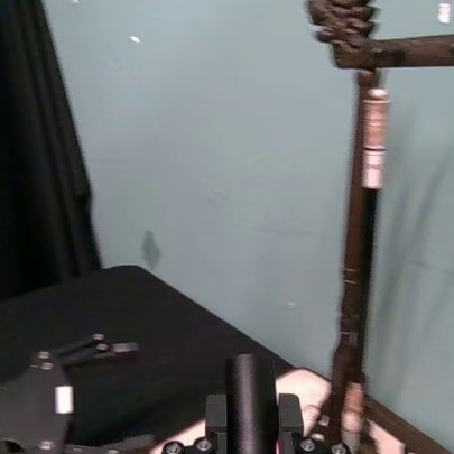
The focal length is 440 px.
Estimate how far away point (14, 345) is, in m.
0.604
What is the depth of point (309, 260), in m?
0.466
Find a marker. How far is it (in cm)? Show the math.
Pixel: (253, 416)
Opposite edges: (228, 427), (277, 426)
Size in the image = √((277 - 228)² + (427 - 426)²) = 49 px
Real size ≈ 1.7 cm
Distance = focal length × real size / size in the image = 440 × 1.7 / 49 = 15.3 cm
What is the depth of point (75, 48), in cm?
75.2
